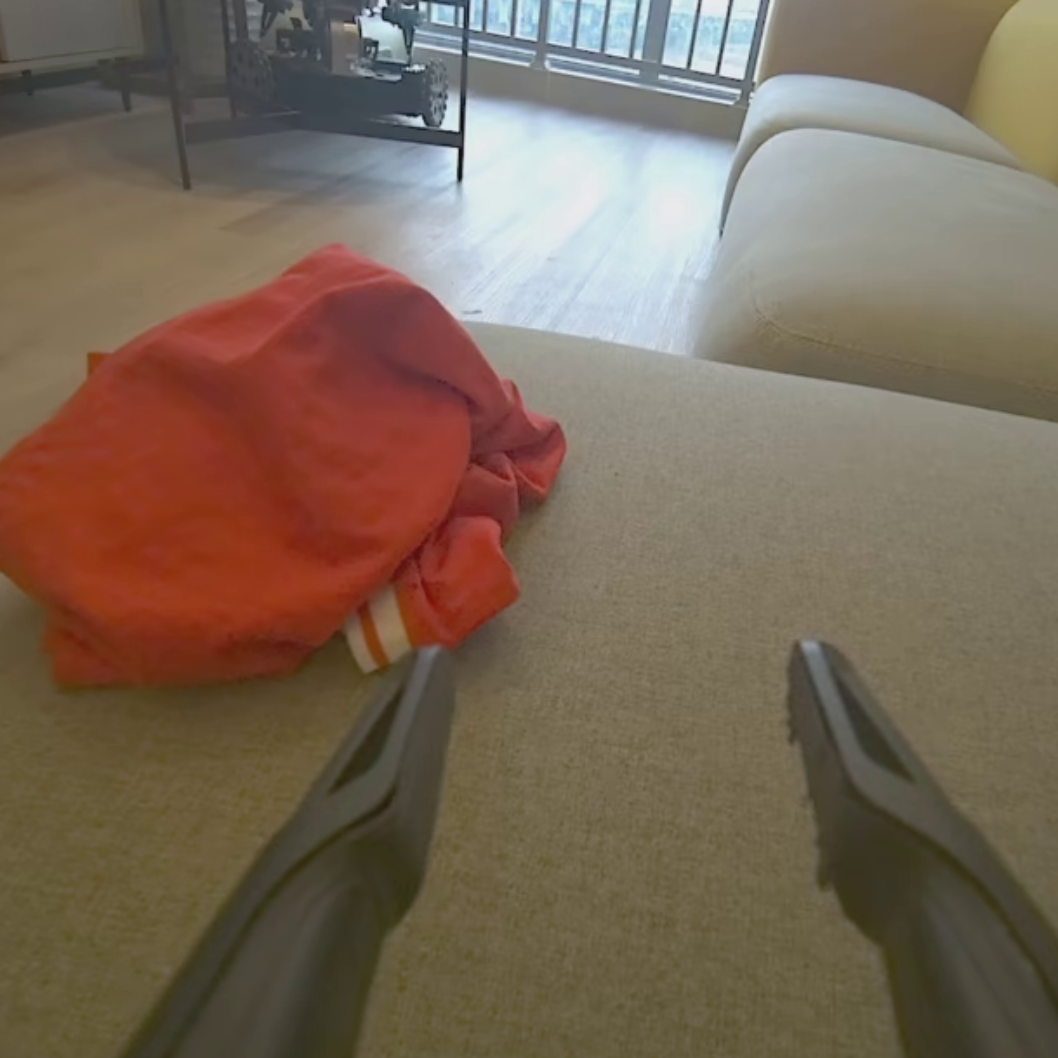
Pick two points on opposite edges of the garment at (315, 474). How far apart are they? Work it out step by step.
True span ≈ 15.5 cm
Edge pixels: (54, 668), (480, 353)
Span in the image = √((480 − 54)² + (668 − 353)²) = 530 px
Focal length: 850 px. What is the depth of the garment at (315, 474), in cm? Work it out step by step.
Depth = focal length × true span / span in the image = 850 × 15.5 / 530 = 24.9 cm
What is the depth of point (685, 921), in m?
0.201
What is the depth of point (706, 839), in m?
0.218
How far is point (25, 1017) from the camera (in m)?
0.173
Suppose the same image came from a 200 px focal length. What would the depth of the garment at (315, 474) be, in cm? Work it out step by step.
Depth = focal length × true span / span in the image = 200 × 15.5 / 530 = 5.8 cm
